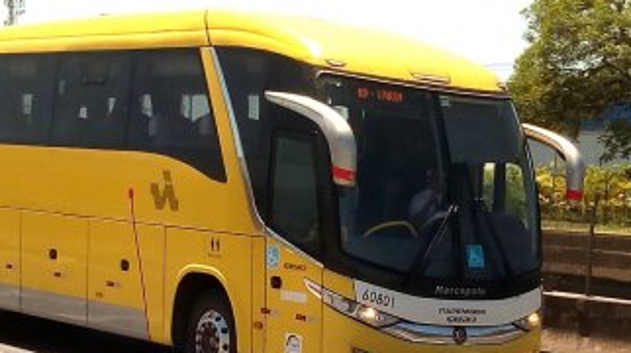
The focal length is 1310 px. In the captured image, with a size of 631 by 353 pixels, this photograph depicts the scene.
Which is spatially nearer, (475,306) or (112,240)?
(475,306)

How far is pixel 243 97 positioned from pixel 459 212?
2153 millimetres

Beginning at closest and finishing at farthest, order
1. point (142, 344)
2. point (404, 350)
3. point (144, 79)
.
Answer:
1. point (404, 350)
2. point (144, 79)
3. point (142, 344)

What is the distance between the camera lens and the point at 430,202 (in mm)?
10642

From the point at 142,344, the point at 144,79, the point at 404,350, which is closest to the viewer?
the point at 404,350

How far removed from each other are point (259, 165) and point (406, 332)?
1922mm

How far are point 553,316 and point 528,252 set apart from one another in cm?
533

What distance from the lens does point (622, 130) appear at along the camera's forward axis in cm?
4492

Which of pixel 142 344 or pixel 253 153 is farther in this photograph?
pixel 142 344

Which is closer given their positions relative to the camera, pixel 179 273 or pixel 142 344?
pixel 179 273

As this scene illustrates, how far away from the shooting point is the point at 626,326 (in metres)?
15.4

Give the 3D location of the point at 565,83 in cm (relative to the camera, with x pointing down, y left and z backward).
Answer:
(-305, -817, -4347)

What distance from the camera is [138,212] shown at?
1247cm

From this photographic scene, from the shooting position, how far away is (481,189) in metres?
10.9

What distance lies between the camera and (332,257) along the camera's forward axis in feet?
34.2

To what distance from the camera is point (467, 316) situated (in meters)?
10.7

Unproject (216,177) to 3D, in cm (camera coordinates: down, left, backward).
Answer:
(1, 87, -1152)

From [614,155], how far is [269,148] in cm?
3692

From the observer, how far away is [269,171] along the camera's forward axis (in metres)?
11.1

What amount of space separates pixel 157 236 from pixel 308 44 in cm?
255

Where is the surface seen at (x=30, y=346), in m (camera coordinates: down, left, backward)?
(1.89, 3.17, -14.44)

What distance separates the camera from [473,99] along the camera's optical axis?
37.3 feet

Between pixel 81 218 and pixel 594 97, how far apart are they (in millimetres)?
32414
